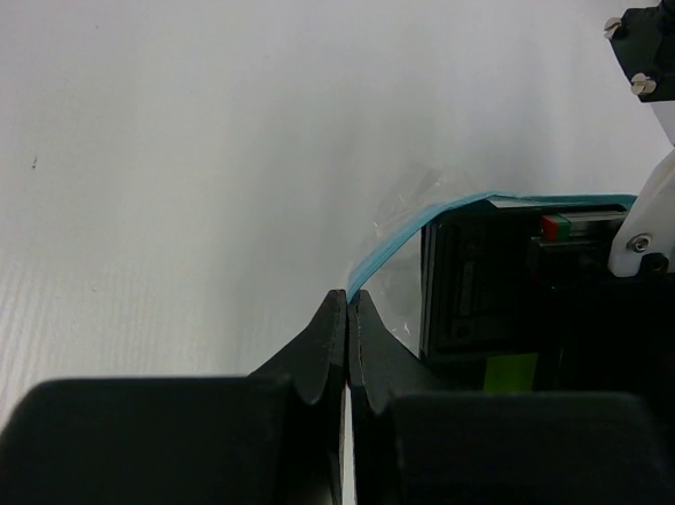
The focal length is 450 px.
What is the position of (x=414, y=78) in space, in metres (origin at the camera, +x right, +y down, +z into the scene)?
(0.045, -0.101, 0.257)

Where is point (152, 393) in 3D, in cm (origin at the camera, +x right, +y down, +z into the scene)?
(-1.4, 1.1, 3.4)

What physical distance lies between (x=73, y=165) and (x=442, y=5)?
22.6 cm

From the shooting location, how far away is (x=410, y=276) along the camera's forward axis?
24.2 centimetres

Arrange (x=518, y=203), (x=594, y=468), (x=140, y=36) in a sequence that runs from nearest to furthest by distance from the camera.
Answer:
1. (x=594, y=468)
2. (x=518, y=203)
3. (x=140, y=36)

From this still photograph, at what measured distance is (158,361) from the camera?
0.705ft

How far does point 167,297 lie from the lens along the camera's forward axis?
0.219 metres

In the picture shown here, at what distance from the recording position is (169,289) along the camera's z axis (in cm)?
22.0

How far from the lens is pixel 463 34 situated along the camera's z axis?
267 millimetres

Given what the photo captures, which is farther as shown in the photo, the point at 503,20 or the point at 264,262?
the point at 503,20

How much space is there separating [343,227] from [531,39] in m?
0.174

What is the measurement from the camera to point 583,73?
280mm

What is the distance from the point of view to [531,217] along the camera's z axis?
128 millimetres

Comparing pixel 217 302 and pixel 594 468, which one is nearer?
pixel 594 468

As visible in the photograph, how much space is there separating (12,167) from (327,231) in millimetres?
154

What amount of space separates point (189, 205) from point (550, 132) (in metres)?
0.216

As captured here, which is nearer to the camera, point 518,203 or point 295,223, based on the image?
point 518,203

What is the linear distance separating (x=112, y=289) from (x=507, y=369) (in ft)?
0.585

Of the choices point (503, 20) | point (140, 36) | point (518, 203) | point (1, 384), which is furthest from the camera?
point (503, 20)

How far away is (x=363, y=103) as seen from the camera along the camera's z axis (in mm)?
250

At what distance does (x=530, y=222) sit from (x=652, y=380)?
51 millimetres

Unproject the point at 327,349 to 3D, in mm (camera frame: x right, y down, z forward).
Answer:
(-2, 20, 94)

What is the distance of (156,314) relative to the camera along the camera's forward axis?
21.7 centimetres
